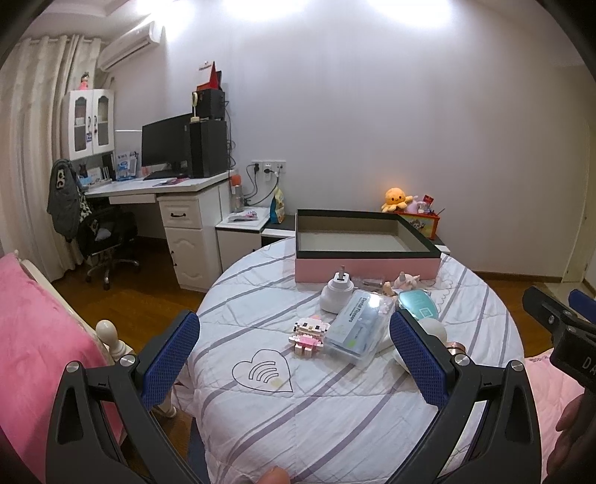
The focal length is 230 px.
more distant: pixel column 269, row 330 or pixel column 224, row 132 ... Pixel column 224, row 132
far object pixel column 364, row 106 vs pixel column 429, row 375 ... Pixel column 364, row 106
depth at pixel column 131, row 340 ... 0.975 meters
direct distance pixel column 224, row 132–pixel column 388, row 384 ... 1.578 meters
